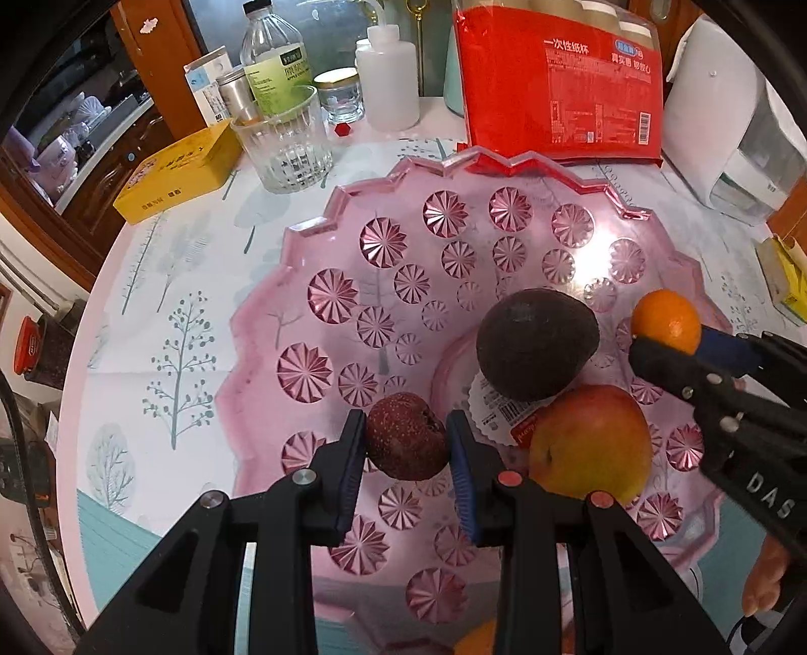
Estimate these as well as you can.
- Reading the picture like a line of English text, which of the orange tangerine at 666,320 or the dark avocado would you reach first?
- the dark avocado
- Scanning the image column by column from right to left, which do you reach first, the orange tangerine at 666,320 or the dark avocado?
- the orange tangerine
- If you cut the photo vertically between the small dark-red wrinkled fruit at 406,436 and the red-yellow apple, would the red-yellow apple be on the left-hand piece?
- no
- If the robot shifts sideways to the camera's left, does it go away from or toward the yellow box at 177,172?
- toward
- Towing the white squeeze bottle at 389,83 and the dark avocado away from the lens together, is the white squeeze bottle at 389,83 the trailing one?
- no
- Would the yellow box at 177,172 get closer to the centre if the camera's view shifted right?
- no
